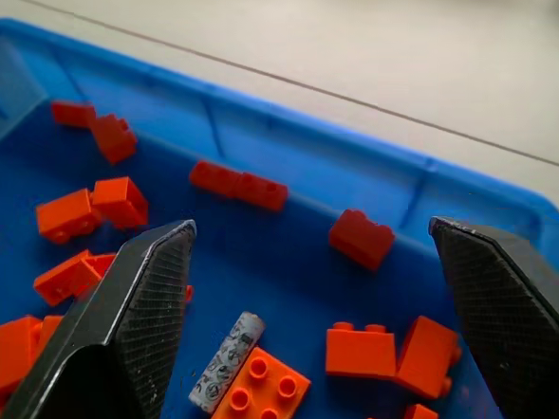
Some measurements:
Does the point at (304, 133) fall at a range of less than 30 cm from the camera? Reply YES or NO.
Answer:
YES
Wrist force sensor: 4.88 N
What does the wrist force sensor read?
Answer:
4.88 N
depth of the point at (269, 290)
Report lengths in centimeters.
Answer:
19.8
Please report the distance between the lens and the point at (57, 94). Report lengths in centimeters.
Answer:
27.8
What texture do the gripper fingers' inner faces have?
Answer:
fine ridges
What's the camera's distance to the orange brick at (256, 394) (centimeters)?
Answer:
16.6
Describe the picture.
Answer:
Black gripper fingers reach over a blue tray holding scattered orange-red toy bricks and a small grey patterned bar.
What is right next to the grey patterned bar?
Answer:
an orange studded brick
